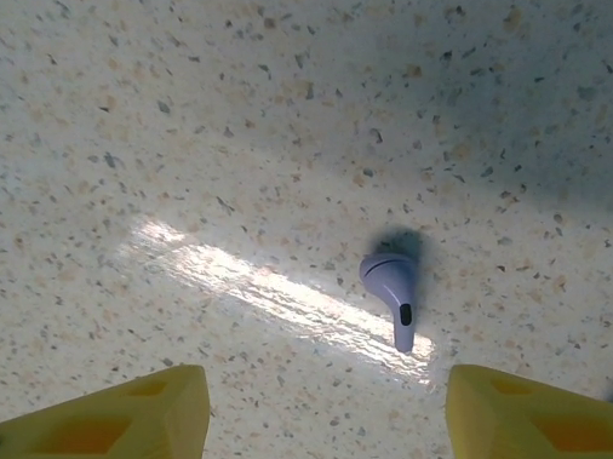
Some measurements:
(1) I need to know which is nearer the camera, pixel (18, 333) or pixel (309, 206). Reply in plain English.
Solution: Pixel (309, 206) is closer to the camera.
(2) Distance from pixel (285, 93) to pixel (396, 348) (cm)? A rough figure will do. Reply in plain English.
Solution: Estimated: 8 cm.
(3) What's the range from the camera to pixel (66, 406) (cm)? A rough figure will do. Reply in plain English.
Solution: It's roughly 7 cm from the lens.
(4) is the camera less than 20 cm away from pixel (422, 142)
Answer yes or no.
Solution: Yes
(5) Checking: how far is pixel (285, 93) from my camera right now (cm)? A rough figure will do. Reply in plain English.
Solution: The camera is 13 cm from pixel (285, 93).
(6) From pixel (309, 206), how far is pixel (66, 406) (cm)? A rough figure will do. Reply in plain English.
Solution: I'd say 8 cm.
